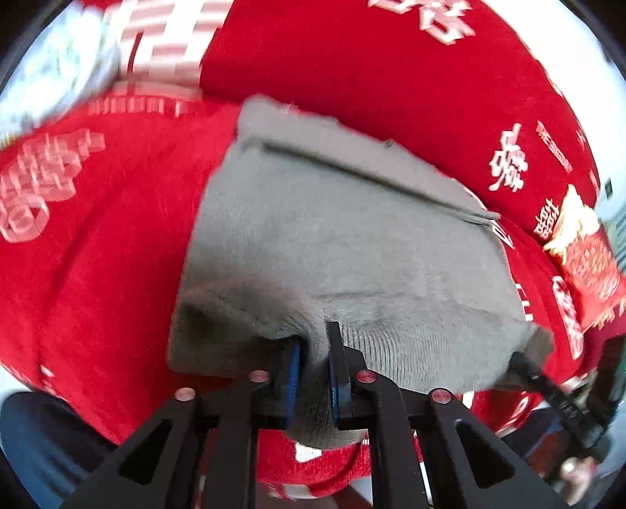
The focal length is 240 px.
(1) From where this photo was taken, how far away is the grey knitted garment seen at (x=344, y=235)?
Solution: 208 millimetres
(2) From where this photo was taken, how far away is the surface at (x=283, y=249)?
Solution: 178 millimetres
(3) From where this photo was taken, how far away is the surface at (x=130, y=407)?
Solution: 96 millimetres
(4) From where this photo was taken, how far away is the surface at (x=286, y=396)?
Solution: 73 millimetres
(5) From where this photo was taken, how far away is the surface at (x=196, y=356)?
Solution: 121 millimetres
(6) From where this photo was taken, how far away is the surface at (x=240, y=221)?
Solution: 177 millimetres
(7) How do the surface at (x=316, y=246) and the surface at (x=364, y=220) compare, which is closer to the camera?
Solution: the surface at (x=316, y=246)
